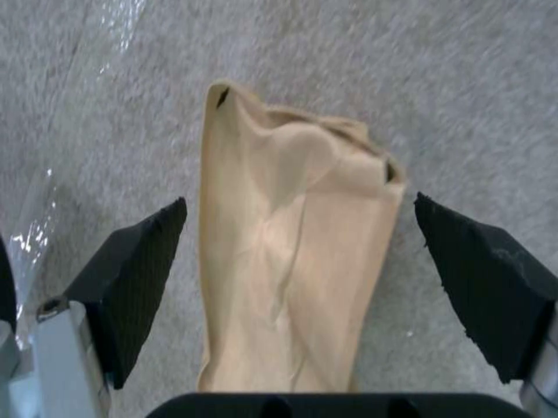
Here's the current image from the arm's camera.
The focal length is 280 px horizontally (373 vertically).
Could you estimate how far the spot at pixel 78,222 is from the camera in m? -> 0.262 m.
How much more distant from the viewpoint is the spot at pixel 150,80 than the spot at pixel 393,92 in m? -> Around 0.047 m, I think.
Camera-to-spot at pixel 164,68 range in m? -> The depth is 0.210 m.
